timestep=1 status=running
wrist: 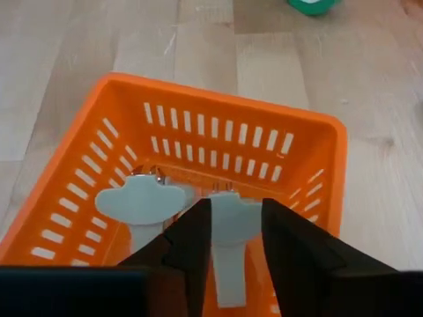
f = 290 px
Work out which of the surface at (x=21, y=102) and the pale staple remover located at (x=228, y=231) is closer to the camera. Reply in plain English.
Between the surface at (x=21, y=102) and the pale staple remover located at (x=228, y=231), the one closer to the camera is the pale staple remover located at (x=228, y=231).
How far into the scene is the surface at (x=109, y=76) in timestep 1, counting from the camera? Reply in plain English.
The camera sees the surface at (x=109, y=76) in timestep 1 at a depth of 0.134 metres.
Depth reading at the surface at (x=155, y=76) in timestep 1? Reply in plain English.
The range from the camera to the surface at (x=155, y=76) in timestep 1 is 0.210 metres.
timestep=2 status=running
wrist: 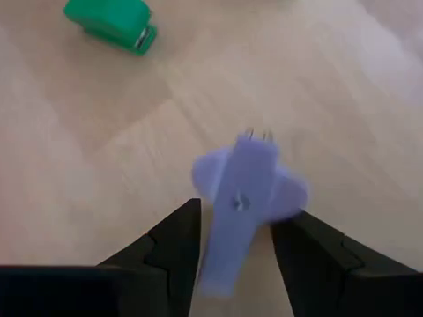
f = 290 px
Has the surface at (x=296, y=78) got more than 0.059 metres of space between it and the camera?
Yes.
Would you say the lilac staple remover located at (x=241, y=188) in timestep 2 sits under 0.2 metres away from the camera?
Yes.
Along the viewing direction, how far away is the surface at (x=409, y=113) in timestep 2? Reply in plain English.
The range from the camera to the surface at (x=409, y=113) in timestep 2 is 0.121 metres.
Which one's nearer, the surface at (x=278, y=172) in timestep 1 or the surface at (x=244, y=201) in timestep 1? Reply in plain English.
Comparing the surface at (x=278, y=172) in timestep 1 and the surface at (x=244, y=201) in timestep 1, the smaller distance from the camera belongs to the surface at (x=244, y=201) in timestep 1.
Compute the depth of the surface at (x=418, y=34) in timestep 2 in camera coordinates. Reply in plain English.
The camera sees the surface at (x=418, y=34) in timestep 2 at a depth of 0.131 metres.
